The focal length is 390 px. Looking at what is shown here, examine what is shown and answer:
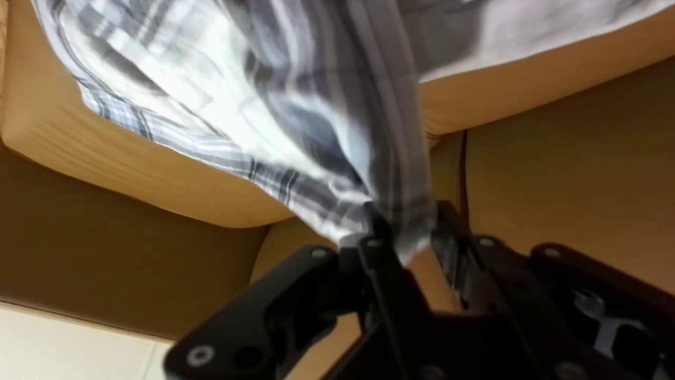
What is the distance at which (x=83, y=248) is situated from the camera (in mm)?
783

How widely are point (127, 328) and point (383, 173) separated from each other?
2.787 ft

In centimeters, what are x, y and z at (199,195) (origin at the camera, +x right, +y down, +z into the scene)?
(-27.7, 0.8, 75.6)

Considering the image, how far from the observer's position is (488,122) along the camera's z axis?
486mm

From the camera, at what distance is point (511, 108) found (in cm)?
45.2

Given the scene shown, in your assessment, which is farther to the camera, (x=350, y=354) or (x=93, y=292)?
(x=93, y=292)

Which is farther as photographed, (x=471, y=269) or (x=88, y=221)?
(x=88, y=221)

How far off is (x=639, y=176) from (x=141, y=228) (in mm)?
885

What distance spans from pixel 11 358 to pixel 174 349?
2224 mm

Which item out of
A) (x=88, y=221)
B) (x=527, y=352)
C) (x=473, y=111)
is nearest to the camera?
(x=527, y=352)

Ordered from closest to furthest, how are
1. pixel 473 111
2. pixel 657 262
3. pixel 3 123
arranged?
pixel 657 262 < pixel 473 111 < pixel 3 123

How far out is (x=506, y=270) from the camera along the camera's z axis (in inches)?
4.17

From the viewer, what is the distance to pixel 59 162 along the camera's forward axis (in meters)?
0.711

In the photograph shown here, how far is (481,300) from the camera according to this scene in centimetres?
11.9

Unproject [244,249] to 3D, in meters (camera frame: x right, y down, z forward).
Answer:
(-0.244, 0.150, 0.984)

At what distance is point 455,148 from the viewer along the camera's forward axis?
1.749ft

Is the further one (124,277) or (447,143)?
(124,277)

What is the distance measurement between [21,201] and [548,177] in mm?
893

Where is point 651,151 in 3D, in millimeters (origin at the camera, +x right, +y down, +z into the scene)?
(283, -36, 353)

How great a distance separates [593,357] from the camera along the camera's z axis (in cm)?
7.2

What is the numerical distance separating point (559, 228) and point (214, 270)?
78.4 centimetres

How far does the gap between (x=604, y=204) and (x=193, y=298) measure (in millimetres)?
836

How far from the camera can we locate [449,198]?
525 millimetres
